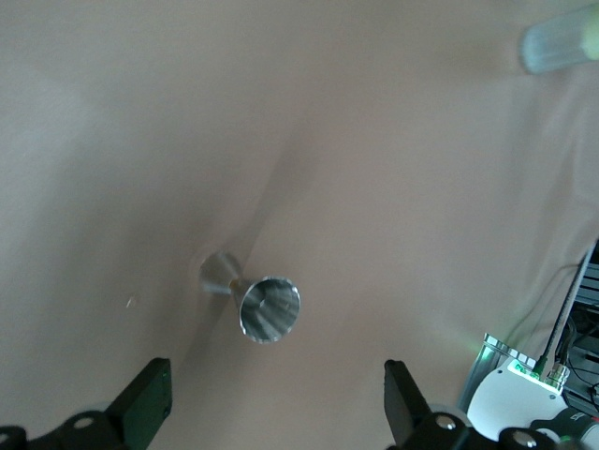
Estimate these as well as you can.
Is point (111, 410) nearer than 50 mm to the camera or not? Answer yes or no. No
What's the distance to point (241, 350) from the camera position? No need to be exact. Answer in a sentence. I'd estimate 371 mm.
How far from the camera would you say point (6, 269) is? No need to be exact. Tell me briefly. Somewhere near 266 mm.
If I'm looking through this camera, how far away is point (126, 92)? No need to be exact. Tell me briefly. Close to 292 mm.
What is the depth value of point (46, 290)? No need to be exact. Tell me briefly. About 280 mm from the camera.
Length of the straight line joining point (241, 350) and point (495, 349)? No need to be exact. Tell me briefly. Looks like 451 mm.
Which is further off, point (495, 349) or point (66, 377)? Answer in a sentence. Point (495, 349) is farther.
